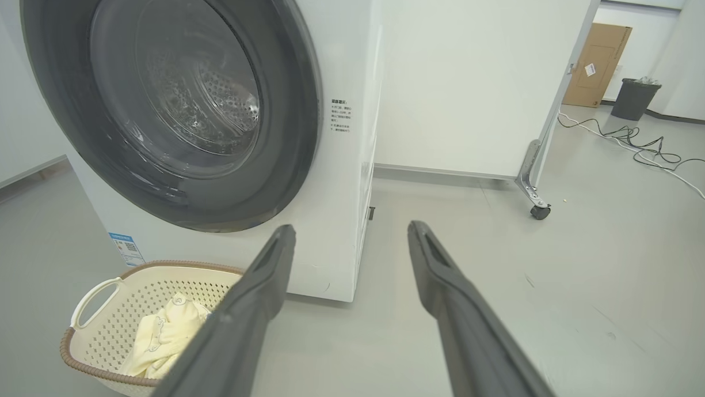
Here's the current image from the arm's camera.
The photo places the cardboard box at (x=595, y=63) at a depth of 238.6 centimeters.
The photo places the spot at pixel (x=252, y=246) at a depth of 59.3 centimeters.
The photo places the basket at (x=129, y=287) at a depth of 55.3 centimeters.
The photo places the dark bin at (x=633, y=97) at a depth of 218.7 centimeters.
